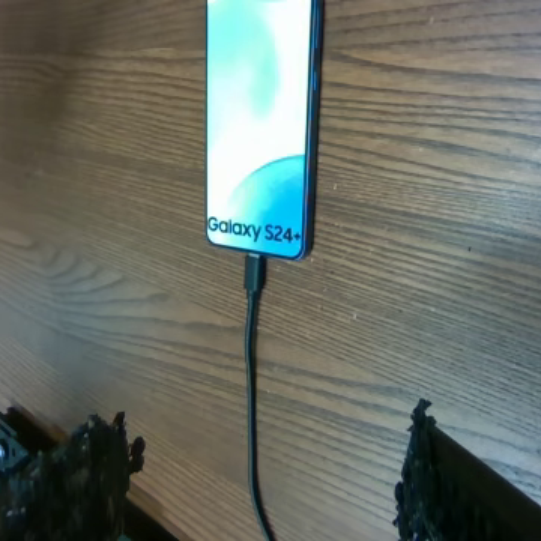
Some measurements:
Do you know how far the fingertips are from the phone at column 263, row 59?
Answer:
8.9 in
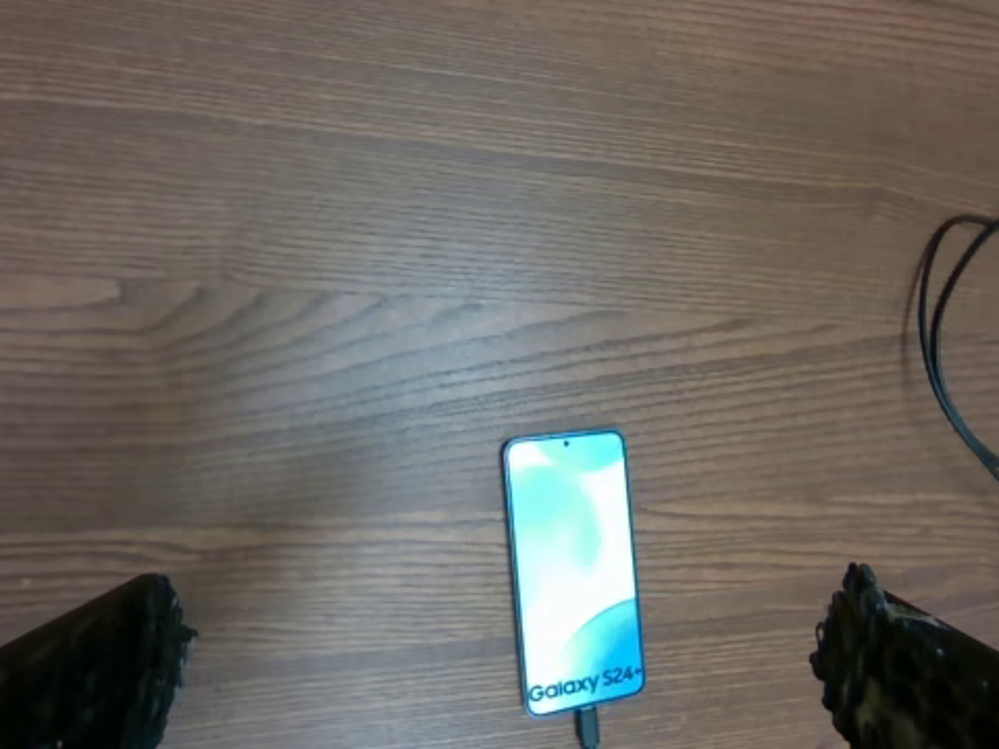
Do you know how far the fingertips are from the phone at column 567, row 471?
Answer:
11.9 in
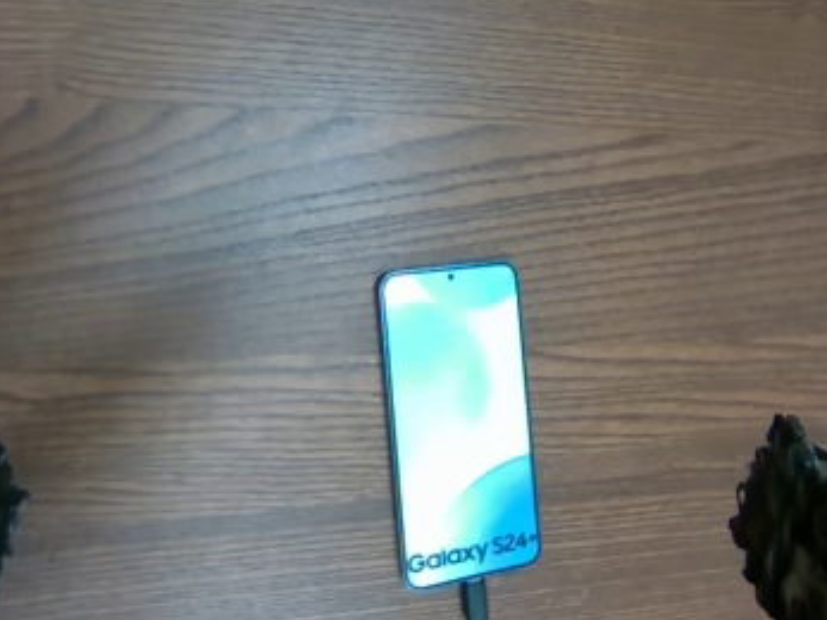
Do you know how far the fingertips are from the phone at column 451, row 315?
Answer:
11.9 in
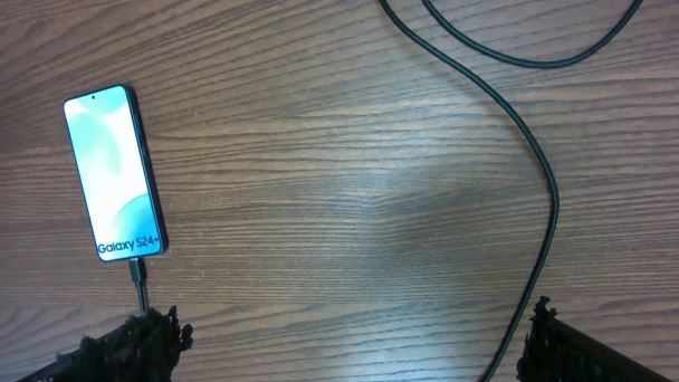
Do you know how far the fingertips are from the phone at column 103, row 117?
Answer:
13.8 in
